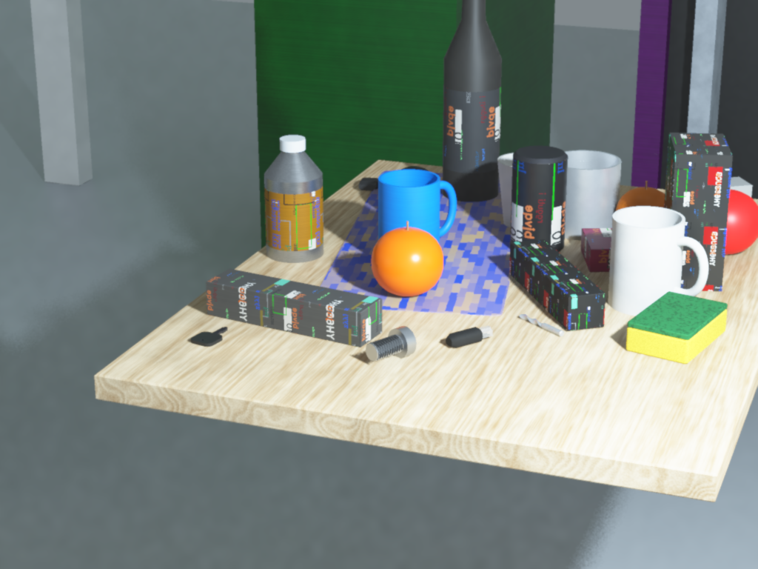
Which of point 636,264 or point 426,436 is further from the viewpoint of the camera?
point 636,264

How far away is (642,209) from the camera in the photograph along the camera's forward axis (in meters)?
1.781

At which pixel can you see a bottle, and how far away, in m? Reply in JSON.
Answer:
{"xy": [294, 204], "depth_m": 1.882}

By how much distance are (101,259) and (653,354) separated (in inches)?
96.63

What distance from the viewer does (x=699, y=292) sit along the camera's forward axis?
1.729 metres

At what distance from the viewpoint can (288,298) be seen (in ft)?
5.551

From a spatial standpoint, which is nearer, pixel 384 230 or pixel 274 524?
pixel 384 230

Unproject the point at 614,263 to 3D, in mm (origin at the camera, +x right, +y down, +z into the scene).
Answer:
(259, -23, 1752)

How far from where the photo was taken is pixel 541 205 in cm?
189.8

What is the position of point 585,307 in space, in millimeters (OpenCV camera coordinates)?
(220, 25, 1699)

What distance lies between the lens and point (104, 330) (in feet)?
11.382

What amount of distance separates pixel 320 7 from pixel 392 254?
176.7cm

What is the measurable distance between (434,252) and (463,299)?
0.217 feet

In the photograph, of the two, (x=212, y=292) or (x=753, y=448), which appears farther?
(x=753, y=448)

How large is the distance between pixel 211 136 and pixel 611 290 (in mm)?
3294

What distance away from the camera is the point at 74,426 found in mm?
3026

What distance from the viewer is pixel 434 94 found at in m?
3.405

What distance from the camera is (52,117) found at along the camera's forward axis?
4405 mm
